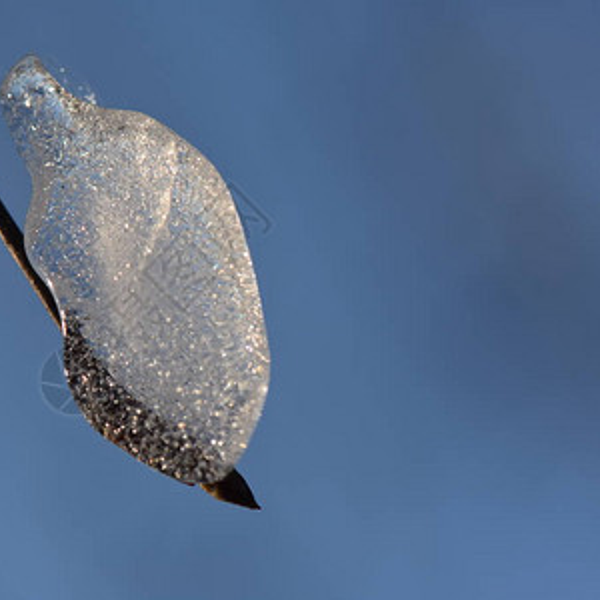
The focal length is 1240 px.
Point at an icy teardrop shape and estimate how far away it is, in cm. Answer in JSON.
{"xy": [141, 277], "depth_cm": 8.2}
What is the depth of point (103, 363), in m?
0.084
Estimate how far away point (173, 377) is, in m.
0.082
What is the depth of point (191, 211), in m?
0.083
